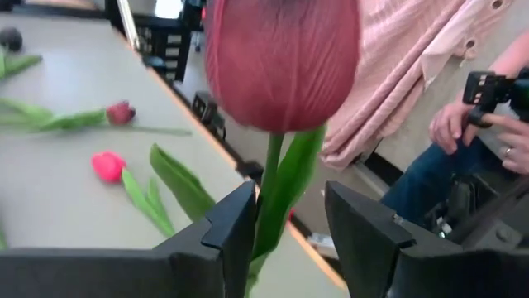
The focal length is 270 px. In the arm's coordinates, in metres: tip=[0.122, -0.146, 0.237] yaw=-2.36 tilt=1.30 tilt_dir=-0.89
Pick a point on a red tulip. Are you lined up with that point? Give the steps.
Red tulip: at (109, 164)
Spot straight below the gripper: (291, 198)
Offset right in the picture ≈ -0.158 m
Offset up in the picture ≈ 0.195 m
Picture right, in the arm's axes = (cos(yaw), sin(yaw)) = (cos(-2.36), sin(-2.36)) = (-0.710, -0.704)
Picture up, in the arm's axes = (-sin(yaw), cos(yaw)) = (0.704, -0.710)
Move = offset right × picture right + offset up × picture up = -0.158 × (-0.710, -0.704) + 0.195 × (0.704, -0.710) = (0.249, -0.027) m
New position = tip + move = (0.122, -0.146) + (0.249, -0.027) = (0.371, -0.173) m
Distance to move = √(0.249² + (-0.027)²) = 0.250 m
Lined up (within 0.02 m)? 0.250 ≥ 0.02, so no
